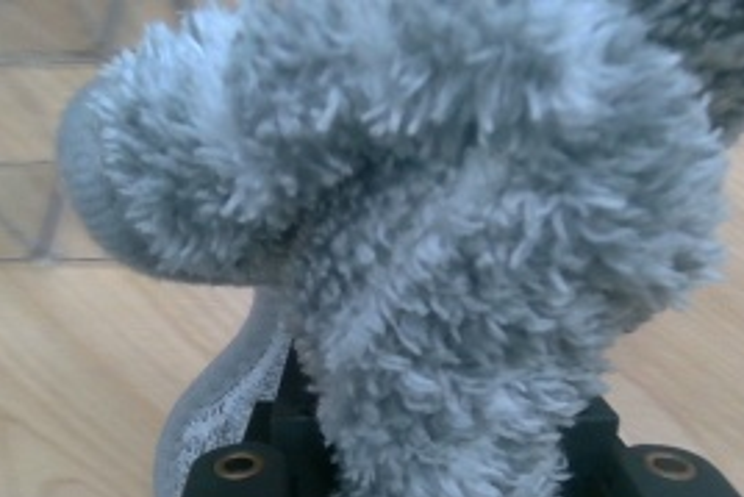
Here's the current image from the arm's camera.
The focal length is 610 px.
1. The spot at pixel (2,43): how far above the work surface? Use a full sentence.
Measured up from the work surface, the spot at pixel (2,43) is at 0.0 cm.
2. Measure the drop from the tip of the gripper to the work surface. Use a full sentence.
The tool tip's height over the work surface is 6.3 cm.
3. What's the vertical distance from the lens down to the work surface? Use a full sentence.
The lens's height over the work surface is 16.7 cm.
